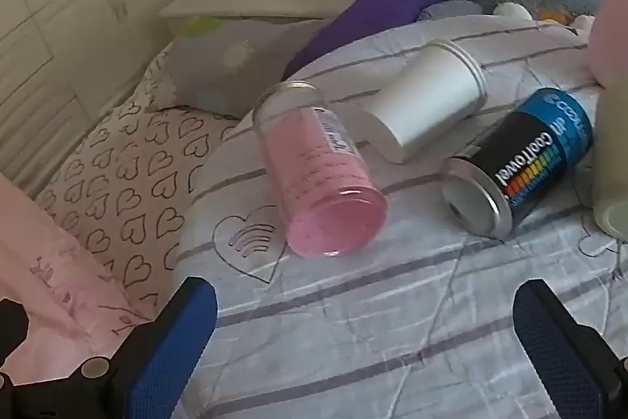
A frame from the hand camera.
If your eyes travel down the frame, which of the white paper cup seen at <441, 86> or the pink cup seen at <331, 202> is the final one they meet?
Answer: The pink cup
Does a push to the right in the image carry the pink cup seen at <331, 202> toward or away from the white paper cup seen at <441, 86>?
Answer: Toward
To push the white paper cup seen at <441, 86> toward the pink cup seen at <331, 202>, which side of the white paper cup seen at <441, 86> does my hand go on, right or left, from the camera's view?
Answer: Right
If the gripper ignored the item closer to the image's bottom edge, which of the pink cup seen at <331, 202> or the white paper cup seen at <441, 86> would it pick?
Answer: The white paper cup
